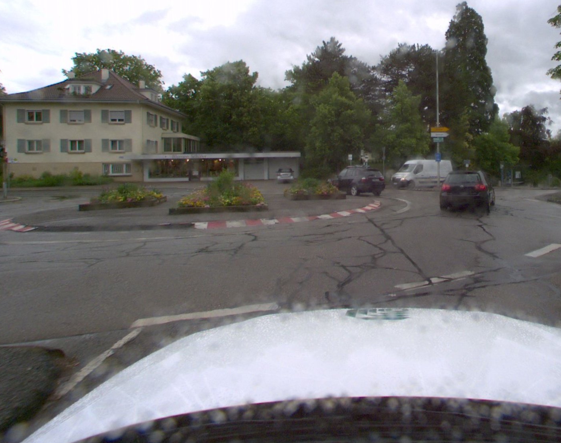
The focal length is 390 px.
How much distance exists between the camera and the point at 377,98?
4804cm

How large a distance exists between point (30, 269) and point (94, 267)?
1.03 m

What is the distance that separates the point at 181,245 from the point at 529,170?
5521 centimetres

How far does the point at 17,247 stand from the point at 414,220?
9.33m

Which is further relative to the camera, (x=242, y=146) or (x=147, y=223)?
(x=242, y=146)

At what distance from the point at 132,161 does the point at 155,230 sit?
39.0m

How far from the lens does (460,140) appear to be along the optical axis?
40.4 meters

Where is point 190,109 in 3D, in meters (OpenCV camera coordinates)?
(-13.29, -17.21, 62.50)

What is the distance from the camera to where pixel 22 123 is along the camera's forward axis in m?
47.6

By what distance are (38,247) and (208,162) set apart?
38224 millimetres

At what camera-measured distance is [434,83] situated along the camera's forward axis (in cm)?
4043

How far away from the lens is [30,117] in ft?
158

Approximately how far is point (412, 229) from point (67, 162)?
46814 millimetres

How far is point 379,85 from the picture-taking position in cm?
4796

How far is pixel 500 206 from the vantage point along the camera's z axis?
44.3 ft

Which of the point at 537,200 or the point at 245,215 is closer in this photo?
the point at 245,215

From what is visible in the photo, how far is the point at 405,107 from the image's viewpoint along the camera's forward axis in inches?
1474

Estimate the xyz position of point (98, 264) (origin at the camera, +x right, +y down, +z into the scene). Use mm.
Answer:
(-2882, 625, 7522)

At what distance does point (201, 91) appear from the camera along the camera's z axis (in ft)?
189

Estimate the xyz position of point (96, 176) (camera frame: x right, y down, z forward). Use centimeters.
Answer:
(-1859, -502, 4638)

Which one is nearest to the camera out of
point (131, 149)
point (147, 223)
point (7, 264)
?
point (7, 264)

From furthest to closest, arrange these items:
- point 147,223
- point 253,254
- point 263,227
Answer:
point 147,223 > point 263,227 > point 253,254
